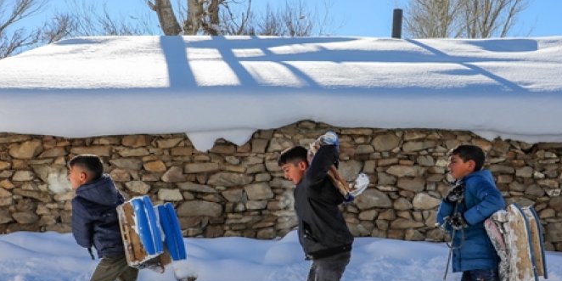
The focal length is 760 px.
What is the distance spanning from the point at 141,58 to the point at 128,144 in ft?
7.90

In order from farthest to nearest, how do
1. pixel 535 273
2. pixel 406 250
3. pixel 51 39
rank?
pixel 51 39 > pixel 406 250 > pixel 535 273

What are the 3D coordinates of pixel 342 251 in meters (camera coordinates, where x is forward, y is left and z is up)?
(4.59, -0.38, -0.67)

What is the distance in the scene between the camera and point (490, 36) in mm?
21764

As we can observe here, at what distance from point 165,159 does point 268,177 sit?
1.13 m

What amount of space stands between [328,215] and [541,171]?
4131 millimetres

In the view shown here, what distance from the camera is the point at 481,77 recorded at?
878 cm

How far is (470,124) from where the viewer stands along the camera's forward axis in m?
7.83

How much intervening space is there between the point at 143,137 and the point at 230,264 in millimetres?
2077

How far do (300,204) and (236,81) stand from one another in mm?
4363

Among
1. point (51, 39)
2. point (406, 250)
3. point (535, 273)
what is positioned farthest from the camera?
point (51, 39)

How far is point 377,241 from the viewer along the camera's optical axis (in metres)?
7.43

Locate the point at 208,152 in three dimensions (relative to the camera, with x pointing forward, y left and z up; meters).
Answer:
(8.22, 0.77, -0.13)

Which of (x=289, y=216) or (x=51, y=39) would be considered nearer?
(x=289, y=216)

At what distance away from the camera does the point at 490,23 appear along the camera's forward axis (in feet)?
70.9

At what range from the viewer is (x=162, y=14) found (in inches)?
652

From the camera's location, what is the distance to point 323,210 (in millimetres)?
4556

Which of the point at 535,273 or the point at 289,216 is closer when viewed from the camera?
the point at 535,273

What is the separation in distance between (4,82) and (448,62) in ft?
17.6

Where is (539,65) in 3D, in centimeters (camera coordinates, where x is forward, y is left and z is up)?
(943, -330, 95)

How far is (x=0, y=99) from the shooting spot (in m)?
8.49

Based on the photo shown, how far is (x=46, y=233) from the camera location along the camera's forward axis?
8.03 meters
